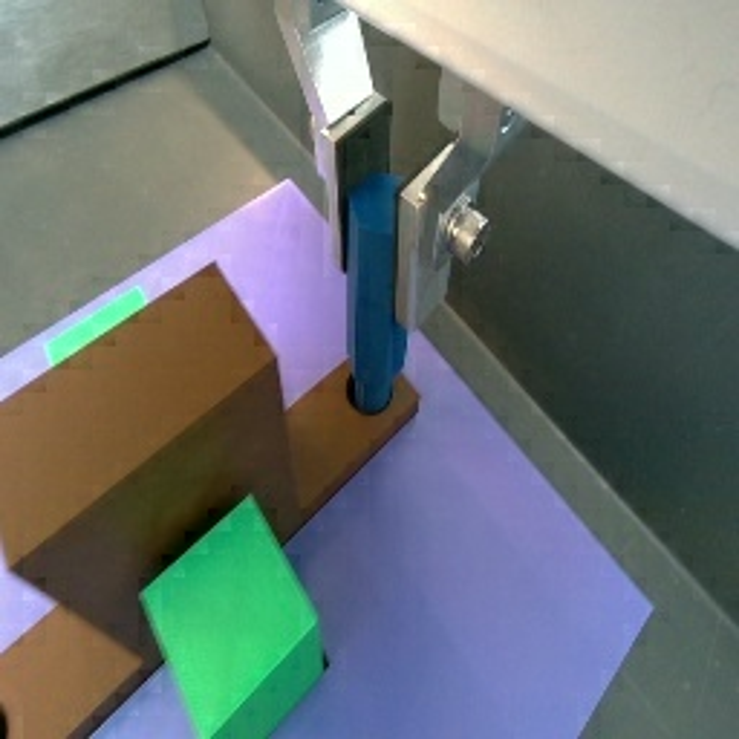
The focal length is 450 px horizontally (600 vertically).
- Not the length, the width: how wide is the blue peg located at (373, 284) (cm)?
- 1.6 centimetres
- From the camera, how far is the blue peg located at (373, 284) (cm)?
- That's 14.0 centimetres.
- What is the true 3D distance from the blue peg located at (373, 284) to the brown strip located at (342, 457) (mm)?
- About 57 millimetres.
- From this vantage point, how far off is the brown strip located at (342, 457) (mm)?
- It's roughly 172 millimetres from the lens.
